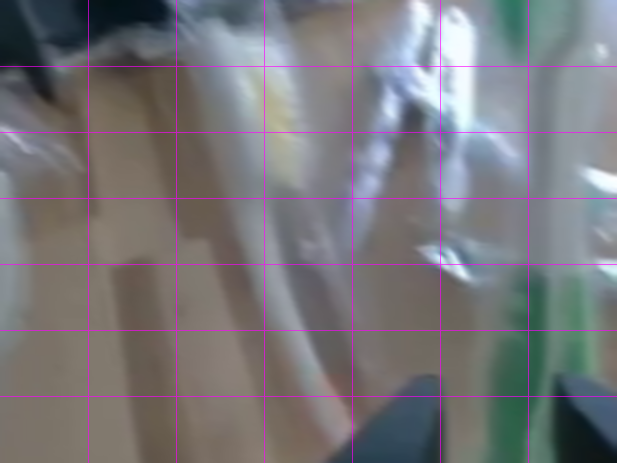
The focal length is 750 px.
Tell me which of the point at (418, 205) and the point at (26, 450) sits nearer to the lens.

The point at (26, 450) is closer.

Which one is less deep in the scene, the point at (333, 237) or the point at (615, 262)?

The point at (615, 262) is nearer the lens.

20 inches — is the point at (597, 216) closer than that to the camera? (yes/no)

yes

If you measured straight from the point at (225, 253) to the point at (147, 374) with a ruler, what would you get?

Roughly 2.6 inches.

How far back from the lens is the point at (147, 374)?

It's roughly 11.6 inches from the lens.

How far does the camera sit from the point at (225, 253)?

It's about 13.3 inches away.

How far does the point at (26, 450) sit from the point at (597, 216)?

I'd say 9.3 inches.

